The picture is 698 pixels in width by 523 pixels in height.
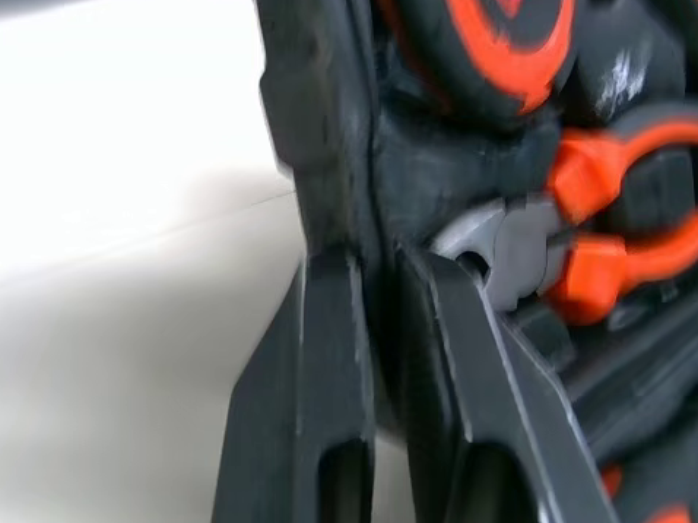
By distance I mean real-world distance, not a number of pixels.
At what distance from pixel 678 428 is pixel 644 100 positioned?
0.270ft

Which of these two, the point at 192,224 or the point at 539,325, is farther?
the point at 192,224

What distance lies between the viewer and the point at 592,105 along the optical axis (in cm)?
13.6

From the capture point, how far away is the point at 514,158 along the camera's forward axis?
122 mm

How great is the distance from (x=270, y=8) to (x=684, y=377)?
0.13 meters

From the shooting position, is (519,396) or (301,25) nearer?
(519,396)

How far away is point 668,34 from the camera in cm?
15.0

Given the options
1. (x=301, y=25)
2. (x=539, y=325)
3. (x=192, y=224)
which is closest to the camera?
(x=301, y=25)

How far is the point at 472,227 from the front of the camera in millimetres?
109

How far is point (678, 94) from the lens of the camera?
0.16m

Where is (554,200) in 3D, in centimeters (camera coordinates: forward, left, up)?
(13.2, -4.7, 1.4)

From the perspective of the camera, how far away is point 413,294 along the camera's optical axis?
75 mm

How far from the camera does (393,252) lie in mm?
87

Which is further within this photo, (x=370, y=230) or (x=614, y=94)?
(x=614, y=94)

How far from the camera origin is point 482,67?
101 mm

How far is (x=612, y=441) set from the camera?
0.12 m

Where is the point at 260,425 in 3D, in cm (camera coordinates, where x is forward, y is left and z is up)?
(6.0, 0.9, -1.7)

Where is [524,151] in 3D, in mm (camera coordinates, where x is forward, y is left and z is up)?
(124, -38, 24)

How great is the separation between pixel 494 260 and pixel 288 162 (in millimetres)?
48

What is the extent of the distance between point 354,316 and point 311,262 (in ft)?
0.05

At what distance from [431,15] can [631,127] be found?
2.96 inches

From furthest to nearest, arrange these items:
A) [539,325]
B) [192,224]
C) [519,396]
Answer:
[192,224], [539,325], [519,396]

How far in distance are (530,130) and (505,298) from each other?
3.7cm
